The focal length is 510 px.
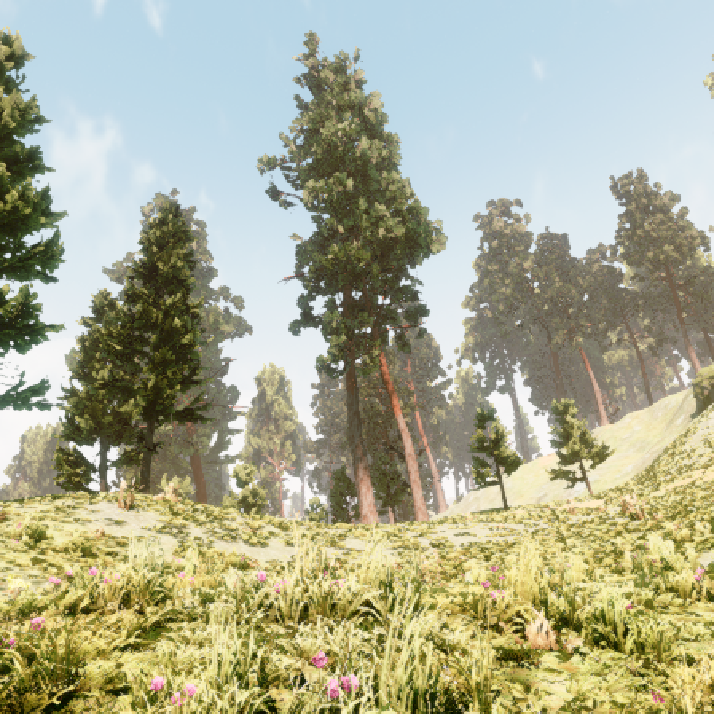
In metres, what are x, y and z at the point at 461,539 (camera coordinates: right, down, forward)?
(3.85, 6.65, 17.99)

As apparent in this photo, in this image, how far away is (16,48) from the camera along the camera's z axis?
1933cm

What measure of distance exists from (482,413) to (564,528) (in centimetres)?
1261

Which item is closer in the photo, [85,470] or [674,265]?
[85,470]

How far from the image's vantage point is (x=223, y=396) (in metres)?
73.4

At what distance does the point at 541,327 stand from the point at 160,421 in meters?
63.1

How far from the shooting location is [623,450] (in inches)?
2034

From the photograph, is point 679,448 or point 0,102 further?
point 679,448

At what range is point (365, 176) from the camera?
137ft

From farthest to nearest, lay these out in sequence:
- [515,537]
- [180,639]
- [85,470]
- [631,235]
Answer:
[631,235]
[85,470]
[515,537]
[180,639]

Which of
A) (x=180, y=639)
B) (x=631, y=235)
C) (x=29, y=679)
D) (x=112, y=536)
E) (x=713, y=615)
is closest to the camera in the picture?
(x=29, y=679)

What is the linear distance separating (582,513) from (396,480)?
19942 mm

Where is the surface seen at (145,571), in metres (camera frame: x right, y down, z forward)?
(-1.33, 1.38, 3.35)

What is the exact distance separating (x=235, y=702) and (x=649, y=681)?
2.09 meters

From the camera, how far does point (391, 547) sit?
1704 cm

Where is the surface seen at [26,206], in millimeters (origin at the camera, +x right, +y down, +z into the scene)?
(-10001, -4555, 16718)

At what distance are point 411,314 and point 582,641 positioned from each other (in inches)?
1454

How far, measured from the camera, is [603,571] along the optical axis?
980 centimetres

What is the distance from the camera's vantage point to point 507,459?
28.1 m

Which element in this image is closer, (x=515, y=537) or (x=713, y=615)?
(x=713, y=615)

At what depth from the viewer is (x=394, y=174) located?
135 feet

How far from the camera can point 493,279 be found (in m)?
77.1

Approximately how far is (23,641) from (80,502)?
570 inches
